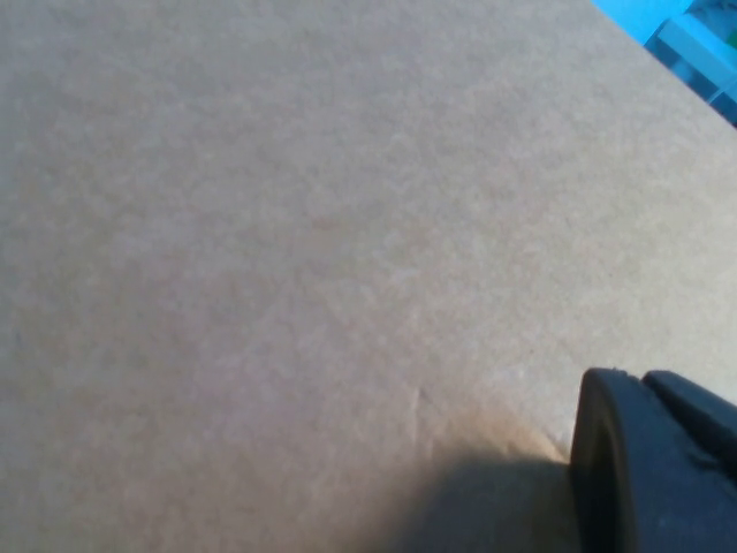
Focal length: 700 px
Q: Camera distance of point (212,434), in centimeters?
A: Approximately 10.2 cm
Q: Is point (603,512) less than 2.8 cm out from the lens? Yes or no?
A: No
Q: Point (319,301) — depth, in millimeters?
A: Approximately 120 mm
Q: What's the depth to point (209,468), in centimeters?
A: Approximately 10.0 cm
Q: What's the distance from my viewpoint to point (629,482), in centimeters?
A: Approximately 7.3 cm
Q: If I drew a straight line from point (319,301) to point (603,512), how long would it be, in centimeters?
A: Approximately 6.6 cm
